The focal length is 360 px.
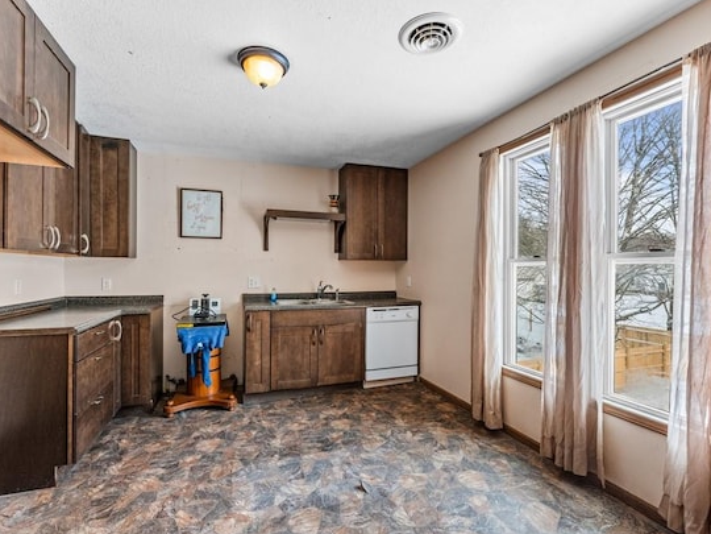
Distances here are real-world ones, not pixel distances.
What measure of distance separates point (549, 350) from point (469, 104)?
1764mm

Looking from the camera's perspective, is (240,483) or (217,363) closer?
(240,483)

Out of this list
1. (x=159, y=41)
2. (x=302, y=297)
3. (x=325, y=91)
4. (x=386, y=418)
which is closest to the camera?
(x=159, y=41)

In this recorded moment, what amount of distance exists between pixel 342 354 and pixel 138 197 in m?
2.59

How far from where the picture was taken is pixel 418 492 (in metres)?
2.03

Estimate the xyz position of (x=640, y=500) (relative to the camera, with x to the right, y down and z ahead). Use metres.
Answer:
(1.46, 1.19, 1.85)

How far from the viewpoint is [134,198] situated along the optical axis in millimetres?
3531

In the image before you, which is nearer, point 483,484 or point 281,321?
point 483,484

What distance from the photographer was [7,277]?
8.18ft

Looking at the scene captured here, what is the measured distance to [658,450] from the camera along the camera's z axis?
1786 mm

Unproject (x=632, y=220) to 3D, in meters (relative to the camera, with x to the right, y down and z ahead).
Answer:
(1.52, -0.25, 2.00)

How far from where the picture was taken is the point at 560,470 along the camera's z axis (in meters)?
2.23

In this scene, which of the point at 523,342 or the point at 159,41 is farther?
the point at 523,342

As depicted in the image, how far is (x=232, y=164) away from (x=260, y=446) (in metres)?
2.80

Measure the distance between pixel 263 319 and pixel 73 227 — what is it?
1701 millimetres

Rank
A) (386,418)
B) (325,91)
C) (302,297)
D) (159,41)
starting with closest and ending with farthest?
(159,41), (325,91), (386,418), (302,297)

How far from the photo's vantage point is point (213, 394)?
10.7ft

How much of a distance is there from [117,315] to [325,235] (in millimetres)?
2207

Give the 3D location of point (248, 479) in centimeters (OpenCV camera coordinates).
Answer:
(-64, 127, 215)

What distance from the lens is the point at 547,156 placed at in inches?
102

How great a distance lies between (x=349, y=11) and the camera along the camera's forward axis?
1.67 metres

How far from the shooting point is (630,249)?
6.55 ft

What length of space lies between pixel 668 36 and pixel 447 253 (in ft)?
6.89
